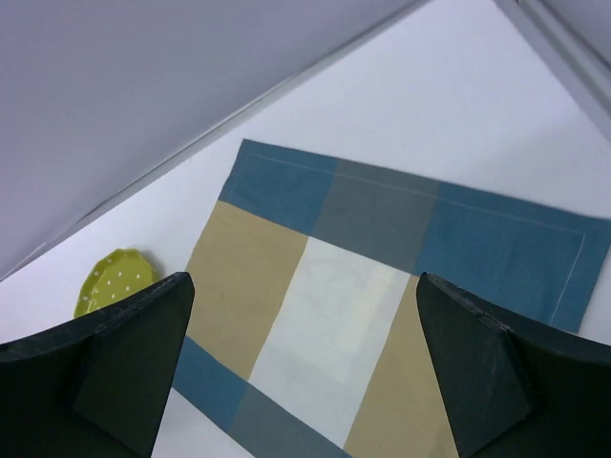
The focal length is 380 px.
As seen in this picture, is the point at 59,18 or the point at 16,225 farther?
the point at 16,225

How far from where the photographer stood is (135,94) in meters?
0.558

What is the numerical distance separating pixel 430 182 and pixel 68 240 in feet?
2.310

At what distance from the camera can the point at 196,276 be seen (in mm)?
554

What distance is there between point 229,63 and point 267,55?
0.191 ft

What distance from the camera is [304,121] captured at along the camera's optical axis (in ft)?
1.781

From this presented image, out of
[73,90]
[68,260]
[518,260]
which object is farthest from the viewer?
[68,260]

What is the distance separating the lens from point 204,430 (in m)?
0.473

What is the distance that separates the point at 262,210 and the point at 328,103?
17.8cm

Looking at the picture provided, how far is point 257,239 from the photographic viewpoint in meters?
0.519

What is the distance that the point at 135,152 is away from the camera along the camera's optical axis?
0.663 meters

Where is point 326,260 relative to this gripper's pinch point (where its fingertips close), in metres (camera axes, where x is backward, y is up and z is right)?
(-0.309, -0.020, 0.029)

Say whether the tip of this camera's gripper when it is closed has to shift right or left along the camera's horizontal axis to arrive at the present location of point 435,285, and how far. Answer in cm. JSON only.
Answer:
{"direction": "right", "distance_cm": 4.5}

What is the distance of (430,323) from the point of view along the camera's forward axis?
0.132m

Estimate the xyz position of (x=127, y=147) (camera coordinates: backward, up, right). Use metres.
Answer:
(-0.646, 0.138, -0.302)

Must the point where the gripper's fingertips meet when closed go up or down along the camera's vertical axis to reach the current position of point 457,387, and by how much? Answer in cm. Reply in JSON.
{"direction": "down", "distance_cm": 2.6}

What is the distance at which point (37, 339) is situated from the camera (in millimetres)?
82

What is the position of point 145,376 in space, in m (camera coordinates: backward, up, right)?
(-0.107, -0.043, -0.045)

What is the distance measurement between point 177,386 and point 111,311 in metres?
0.468

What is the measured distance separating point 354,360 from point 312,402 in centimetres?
6.8

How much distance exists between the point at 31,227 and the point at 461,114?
0.822 metres

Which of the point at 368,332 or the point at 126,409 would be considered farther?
the point at 368,332

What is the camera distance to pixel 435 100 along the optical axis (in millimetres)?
452

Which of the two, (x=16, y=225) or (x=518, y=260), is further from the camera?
(x=16, y=225)

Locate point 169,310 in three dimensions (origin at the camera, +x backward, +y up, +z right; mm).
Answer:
(-125, -28, -44)

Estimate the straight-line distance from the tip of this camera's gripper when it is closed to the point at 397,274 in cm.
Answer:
28.4

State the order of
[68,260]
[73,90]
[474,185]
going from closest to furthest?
1. [474,185]
2. [73,90]
3. [68,260]
